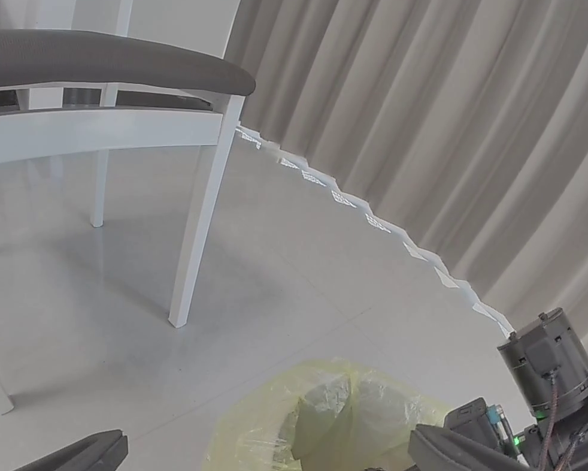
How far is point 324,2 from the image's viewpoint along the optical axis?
145.9 centimetres

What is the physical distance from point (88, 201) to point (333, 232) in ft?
2.746

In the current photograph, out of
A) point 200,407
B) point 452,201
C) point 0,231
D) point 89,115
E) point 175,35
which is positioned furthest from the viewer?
point 175,35

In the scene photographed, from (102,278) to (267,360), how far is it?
15.35 inches

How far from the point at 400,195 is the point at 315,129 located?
606mm

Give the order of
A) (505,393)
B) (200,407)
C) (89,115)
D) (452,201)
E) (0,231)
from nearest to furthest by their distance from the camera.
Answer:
(89,115), (200,407), (0,231), (505,393), (452,201)

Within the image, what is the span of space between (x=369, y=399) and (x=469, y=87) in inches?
51.04

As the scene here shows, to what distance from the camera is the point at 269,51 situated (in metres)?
1.721

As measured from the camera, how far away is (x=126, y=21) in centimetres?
50.0

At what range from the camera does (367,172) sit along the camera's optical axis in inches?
58.37

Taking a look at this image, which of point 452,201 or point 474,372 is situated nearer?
point 474,372

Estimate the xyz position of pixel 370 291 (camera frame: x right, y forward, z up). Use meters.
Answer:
(0.234, 0.926, -0.166)

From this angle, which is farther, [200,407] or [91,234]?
[91,234]

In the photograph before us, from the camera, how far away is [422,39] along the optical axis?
3.913 ft

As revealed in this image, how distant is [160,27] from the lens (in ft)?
5.013

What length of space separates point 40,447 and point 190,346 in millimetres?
307

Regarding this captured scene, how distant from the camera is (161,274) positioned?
25.86 inches

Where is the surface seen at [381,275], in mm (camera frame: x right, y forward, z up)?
(298, 1041, -133)

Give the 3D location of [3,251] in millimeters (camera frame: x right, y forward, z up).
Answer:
(-638, 510, -12)

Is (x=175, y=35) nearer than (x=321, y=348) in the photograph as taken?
No

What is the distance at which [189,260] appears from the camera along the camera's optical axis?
483 millimetres

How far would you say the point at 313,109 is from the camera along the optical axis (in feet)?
5.355

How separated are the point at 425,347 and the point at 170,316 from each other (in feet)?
2.204
